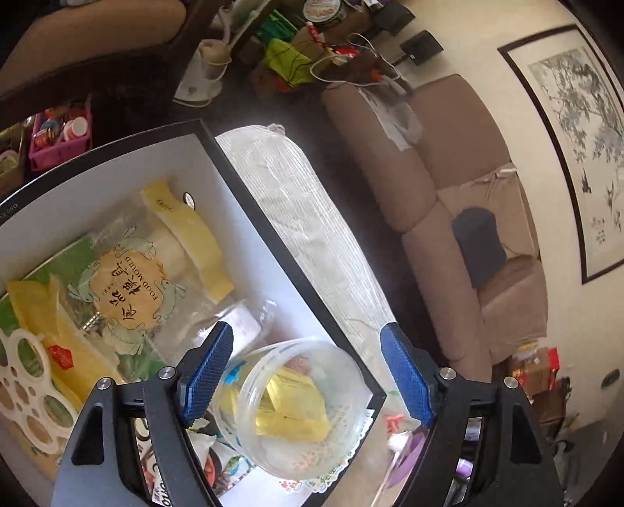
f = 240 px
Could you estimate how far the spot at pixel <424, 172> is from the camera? 0.98m
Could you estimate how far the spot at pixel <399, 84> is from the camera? 0.85m
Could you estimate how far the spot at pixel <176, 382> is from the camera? 0.06m
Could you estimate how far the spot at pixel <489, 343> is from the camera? 1.09m
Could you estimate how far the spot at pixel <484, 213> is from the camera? 0.91m
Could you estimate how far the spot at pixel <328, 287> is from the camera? 0.33m
